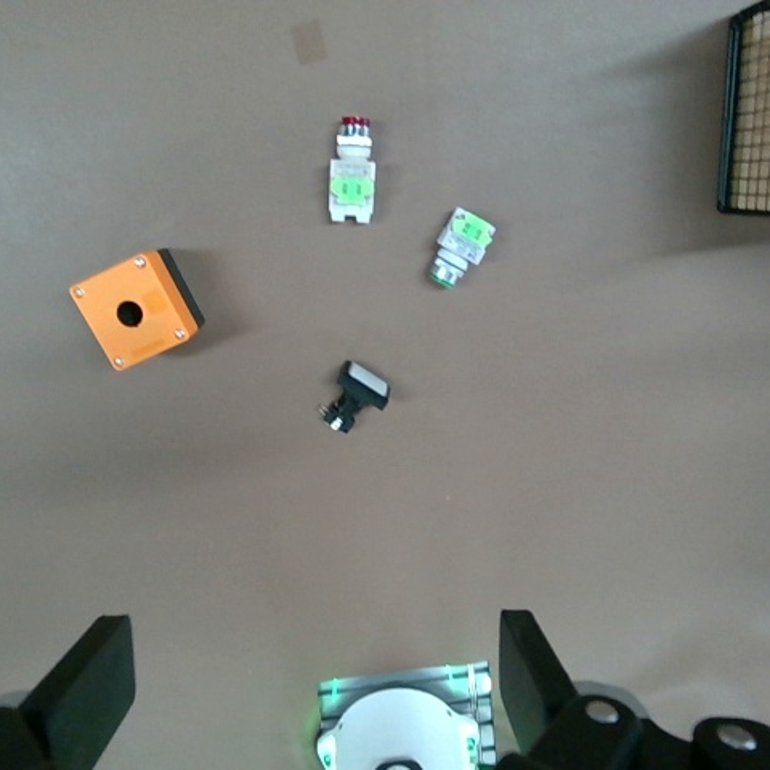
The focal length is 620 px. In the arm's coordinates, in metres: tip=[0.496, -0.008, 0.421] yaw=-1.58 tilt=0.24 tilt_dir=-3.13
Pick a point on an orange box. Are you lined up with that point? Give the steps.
Orange box: pixel (138, 305)
Going straight down, the gripper lands at: (345, 309)
Error right in the picture ≈ -0.166 m
Error up in the picture ≈ 0.019 m
Picture right, in the arm's axes = (cos(yaw), sin(yaw)) = (cos(-1.58), sin(-1.58)) = (-0.009, -1.000)
Picture up, in the arm's axes = (-sin(yaw), cos(yaw)) = (1.000, -0.009)
Move = error right × picture right + error up × picture up = -0.166 × (-0.009, -1.000) + 0.019 × (1.000, -0.009) = (0.020, 0.166) m
Target = tip + move = (0.496, -0.008) + (0.020, 0.166) = (0.516, 0.158) m
Distance to move = √(0.020² + 0.166²) = 0.167 m
Lined up (within 0.02 m)? 0.167 ≥ 0.02, so no
